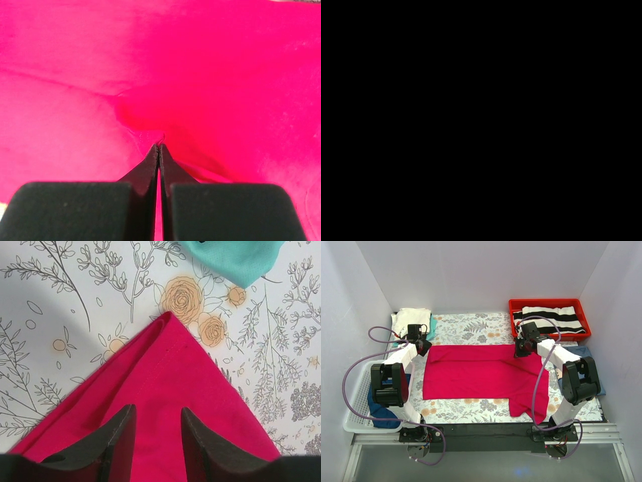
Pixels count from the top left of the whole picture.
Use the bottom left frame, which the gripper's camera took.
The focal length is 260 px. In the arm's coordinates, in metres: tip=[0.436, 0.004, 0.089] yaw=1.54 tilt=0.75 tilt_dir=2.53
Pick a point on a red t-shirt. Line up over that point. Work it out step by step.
Red t-shirt: at (170, 371)
Going straight down, the gripper lands at: (123, 385)
Offset right in the image: about 0.042 m
Offset up in the image: about 0.006 m
Image right, in the arm's axes = (cos(yaw), sin(yaw)) = (cos(1.54), sin(1.54)) = (0.031, 1.000)
Image up, in the arm's axes = (-sin(yaw), cos(yaw)) = (-1.000, 0.031)
Move = offset right * image right + offset up * image up = 0.042 * (0.031, 1.000) + 0.006 * (-1.000, 0.031) = (-0.005, 0.042) m
Goal = tip + move = (0.436, 0.004) + (-0.005, 0.042) = (0.431, 0.046) m
Length of the move = sqrt((-0.005)^2 + 0.042^2) = 0.042 m
Lined up already (within 0.02 m)? 0.042 >= 0.02, so no
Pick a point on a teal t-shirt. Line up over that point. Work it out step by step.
Teal t-shirt: at (236, 253)
Going straight down, the gripper lands at: (123, 385)
Offset right in the image: about 0.081 m
Offset up in the image: about 0.097 m
Image right, in the arm's axes = (cos(yaw), sin(yaw)) = (cos(1.54), sin(1.54)) = (0.031, 1.000)
Image up, in the arm's axes = (-sin(yaw), cos(yaw)) = (-1.000, 0.031)
Move = offset right * image right + offset up * image up = 0.081 * (0.031, 1.000) + 0.097 * (-1.000, 0.031) = (-0.094, 0.084) m
Goal = tip + move = (0.436, 0.004) + (-0.094, 0.084) = (0.342, 0.088) m
Length of the move = sqrt((-0.094)^2 + 0.084^2) = 0.126 m
Lined up already (within 0.02 m)? 0.126 >= 0.02, so no
